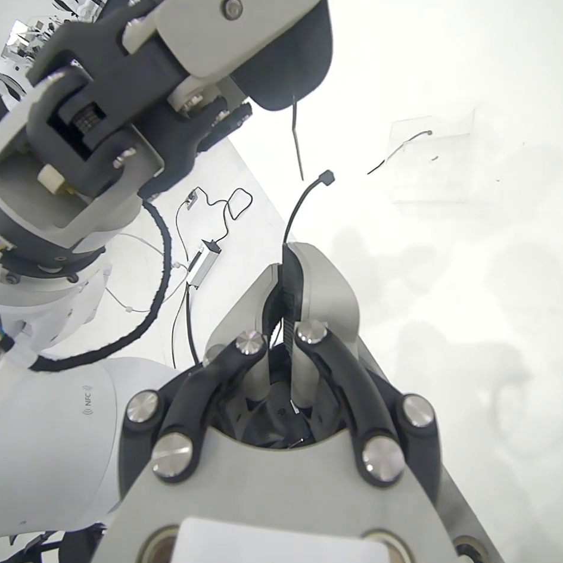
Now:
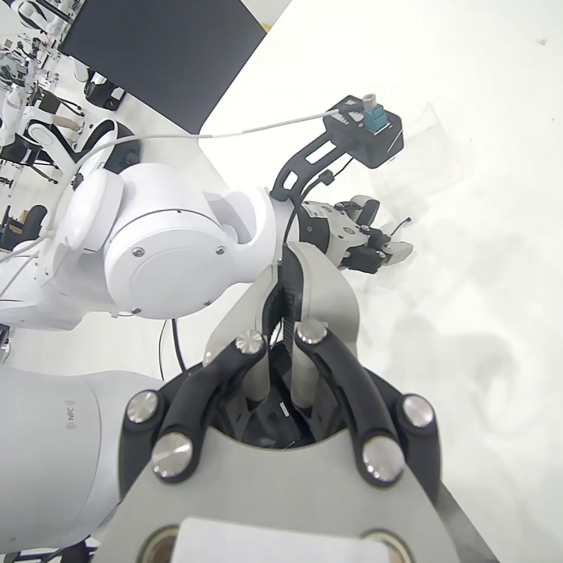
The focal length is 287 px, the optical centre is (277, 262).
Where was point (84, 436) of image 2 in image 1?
[100, 423]
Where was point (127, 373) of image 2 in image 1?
[143, 361]
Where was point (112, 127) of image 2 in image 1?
hidden
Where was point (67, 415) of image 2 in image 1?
[84, 400]
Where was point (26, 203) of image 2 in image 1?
hidden
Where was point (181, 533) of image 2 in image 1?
on the gripper
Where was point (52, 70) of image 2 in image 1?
hidden
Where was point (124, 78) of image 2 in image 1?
hidden
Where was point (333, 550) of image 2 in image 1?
on the gripper
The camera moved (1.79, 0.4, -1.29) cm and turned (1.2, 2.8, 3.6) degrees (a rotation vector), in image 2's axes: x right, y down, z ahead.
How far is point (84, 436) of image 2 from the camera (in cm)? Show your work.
Match in image 1: (100, 423)
Lens distortion: too large to triangulate
Depth by eye ≈ 33.8 cm
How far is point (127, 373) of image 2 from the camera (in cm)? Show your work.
Match in image 1: (143, 361)
Lens distortion: too large to triangulate
Depth by eye ≈ 46.6 cm
